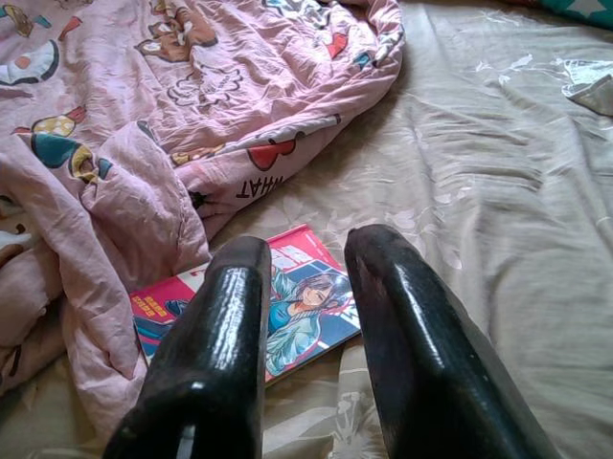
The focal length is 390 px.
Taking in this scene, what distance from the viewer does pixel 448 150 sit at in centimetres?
54.0

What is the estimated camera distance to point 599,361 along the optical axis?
0.332m

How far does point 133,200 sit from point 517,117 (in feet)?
1.822

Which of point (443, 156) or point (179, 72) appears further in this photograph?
point (179, 72)

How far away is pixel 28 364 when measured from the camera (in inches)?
13.34

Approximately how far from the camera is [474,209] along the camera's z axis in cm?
45.9

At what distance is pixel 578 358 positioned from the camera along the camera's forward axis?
33.5cm

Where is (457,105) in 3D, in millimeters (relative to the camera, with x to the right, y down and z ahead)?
(242, -190, 615)

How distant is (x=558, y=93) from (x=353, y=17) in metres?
0.421

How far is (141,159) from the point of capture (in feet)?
1.358

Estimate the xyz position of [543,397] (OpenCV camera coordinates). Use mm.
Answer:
(195, 142, 316)

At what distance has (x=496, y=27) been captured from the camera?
30.80 inches

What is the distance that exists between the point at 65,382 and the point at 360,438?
25.8 centimetres

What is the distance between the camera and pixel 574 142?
0.531 metres

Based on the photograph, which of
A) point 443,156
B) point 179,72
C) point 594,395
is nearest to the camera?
point 594,395

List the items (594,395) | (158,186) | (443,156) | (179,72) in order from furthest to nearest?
(179,72), (443,156), (158,186), (594,395)

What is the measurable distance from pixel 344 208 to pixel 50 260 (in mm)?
309

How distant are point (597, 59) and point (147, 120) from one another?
2.544 ft

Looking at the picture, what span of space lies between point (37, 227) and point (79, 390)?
0.477 feet

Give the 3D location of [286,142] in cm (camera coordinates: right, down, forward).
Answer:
(-2.4, -10.3, 48.5)

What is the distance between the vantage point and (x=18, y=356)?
1.101 ft

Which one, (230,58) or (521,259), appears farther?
(230,58)

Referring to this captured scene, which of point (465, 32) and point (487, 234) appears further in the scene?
point (465, 32)
